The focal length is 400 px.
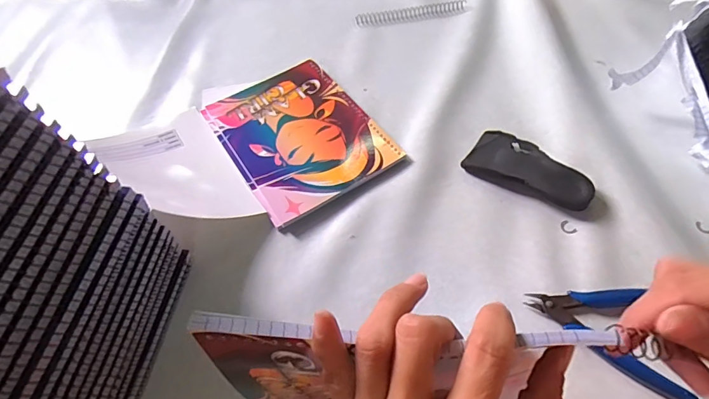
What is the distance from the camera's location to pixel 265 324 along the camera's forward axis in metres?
0.190

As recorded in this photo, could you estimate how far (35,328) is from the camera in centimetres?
21.3

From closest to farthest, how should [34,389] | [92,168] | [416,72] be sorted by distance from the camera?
[34,389] → [92,168] → [416,72]

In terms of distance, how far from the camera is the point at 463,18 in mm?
555

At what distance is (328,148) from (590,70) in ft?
1.102

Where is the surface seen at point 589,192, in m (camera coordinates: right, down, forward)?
(0.218, -0.006, 0.373)

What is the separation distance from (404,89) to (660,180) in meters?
0.280

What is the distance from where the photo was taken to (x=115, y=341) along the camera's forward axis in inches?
10.96

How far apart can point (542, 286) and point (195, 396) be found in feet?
0.949

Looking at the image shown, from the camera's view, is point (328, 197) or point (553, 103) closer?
point (328, 197)

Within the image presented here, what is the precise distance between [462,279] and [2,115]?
32.3 cm

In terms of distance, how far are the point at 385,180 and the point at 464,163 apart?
3.22 inches

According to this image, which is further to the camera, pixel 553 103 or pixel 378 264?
pixel 553 103

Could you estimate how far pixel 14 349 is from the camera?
0.201 meters

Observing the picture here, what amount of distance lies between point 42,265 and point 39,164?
0.054m

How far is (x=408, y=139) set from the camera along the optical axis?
439 millimetres

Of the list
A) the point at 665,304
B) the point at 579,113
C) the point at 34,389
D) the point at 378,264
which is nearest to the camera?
the point at 665,304

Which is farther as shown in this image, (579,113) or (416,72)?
(416,72)

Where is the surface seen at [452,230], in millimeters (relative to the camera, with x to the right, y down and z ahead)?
(91, 29, 375)

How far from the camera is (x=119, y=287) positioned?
0.276 metres

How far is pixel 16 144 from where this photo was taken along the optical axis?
19.7 cm

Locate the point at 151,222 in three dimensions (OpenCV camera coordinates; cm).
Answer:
(-15.6, 1.8, 30.9)

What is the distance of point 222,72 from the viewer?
53.3 centimetres
